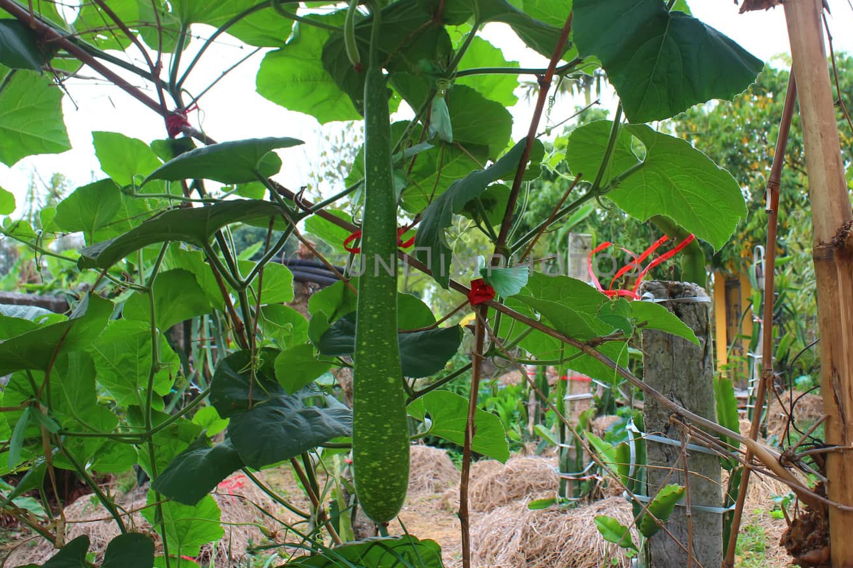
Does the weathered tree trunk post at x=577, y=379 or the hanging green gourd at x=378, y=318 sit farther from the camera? the weathered tree trunk post
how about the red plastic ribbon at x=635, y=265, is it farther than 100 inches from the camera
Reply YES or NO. NO
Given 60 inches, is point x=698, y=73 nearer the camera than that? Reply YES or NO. YES
